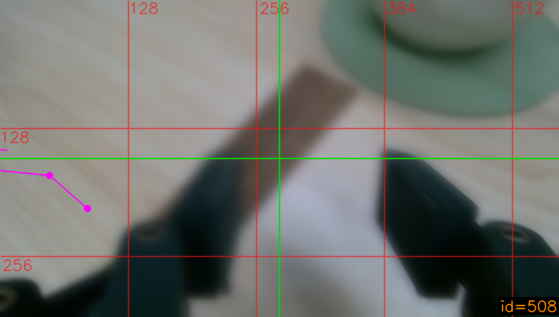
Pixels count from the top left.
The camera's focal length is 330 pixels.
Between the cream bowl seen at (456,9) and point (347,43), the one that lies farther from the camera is point (347,43).
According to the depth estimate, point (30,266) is 0.137m from the camera.
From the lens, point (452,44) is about 0.187m away.
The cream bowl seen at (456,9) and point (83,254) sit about 0.207m from each other.
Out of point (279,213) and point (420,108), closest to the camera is point (279,213).
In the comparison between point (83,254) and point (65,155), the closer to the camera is point (83,254).
